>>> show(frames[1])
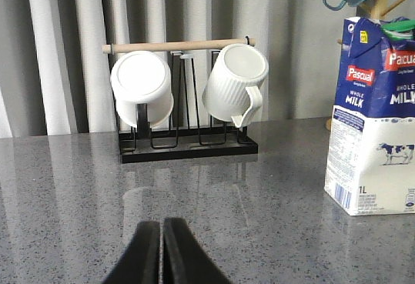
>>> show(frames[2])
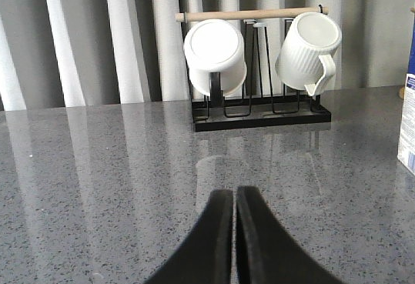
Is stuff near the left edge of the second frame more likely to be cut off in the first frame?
yes
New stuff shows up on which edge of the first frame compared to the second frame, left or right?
right
